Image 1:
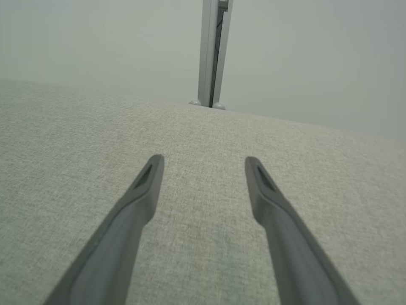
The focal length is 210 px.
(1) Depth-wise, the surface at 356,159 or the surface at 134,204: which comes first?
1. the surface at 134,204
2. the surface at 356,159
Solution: 1.
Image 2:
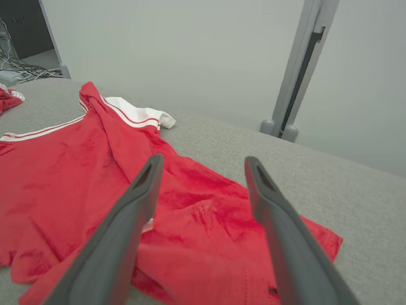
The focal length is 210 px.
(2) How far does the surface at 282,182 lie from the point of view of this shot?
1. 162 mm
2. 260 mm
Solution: 2.
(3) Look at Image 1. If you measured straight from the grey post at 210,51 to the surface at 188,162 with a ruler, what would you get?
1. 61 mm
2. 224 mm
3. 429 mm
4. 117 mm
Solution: 3.
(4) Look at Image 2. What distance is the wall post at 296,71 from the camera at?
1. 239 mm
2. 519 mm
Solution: 2.
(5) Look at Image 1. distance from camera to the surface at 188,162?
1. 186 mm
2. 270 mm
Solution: 1.
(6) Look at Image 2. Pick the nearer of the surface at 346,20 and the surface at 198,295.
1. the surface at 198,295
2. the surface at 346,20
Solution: 1.
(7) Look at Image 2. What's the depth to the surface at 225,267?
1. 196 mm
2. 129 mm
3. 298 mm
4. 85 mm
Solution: 2.
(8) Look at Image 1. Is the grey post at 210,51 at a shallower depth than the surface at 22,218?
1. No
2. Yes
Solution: 1.
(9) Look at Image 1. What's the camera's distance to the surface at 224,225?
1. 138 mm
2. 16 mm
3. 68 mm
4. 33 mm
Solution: 1.
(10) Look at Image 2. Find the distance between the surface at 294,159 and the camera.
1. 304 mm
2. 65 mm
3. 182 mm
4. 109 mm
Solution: 1.
